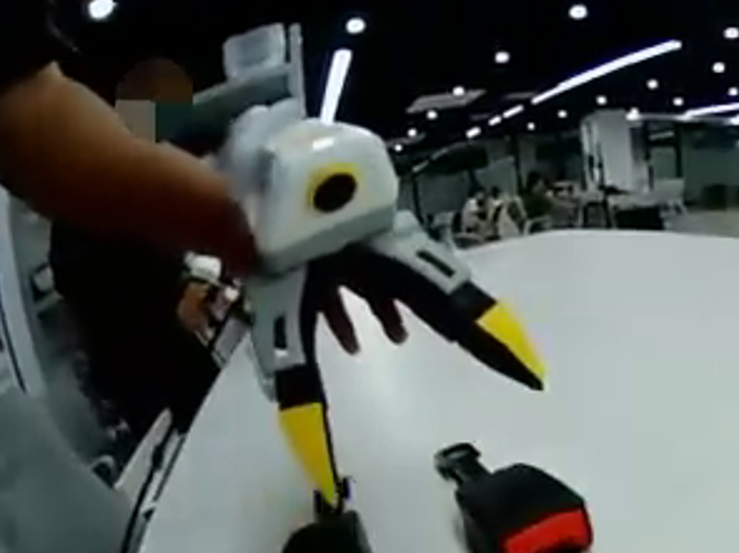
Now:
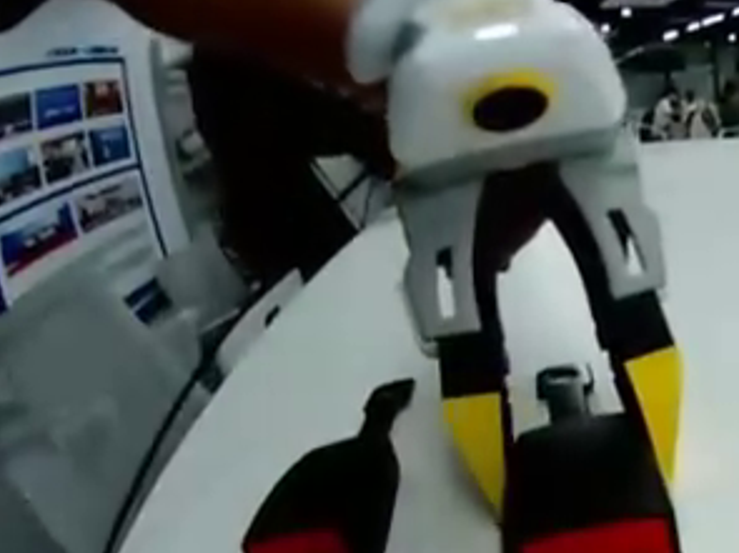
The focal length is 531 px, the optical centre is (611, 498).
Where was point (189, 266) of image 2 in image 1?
[51, 410]
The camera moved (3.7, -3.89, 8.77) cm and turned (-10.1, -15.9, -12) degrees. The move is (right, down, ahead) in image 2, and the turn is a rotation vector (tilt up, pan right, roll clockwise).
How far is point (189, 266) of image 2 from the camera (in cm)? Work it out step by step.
In image 1: (51, 410)
Lens distortion: too large to triangulate
Estimated depth ≈ 152.8 cm
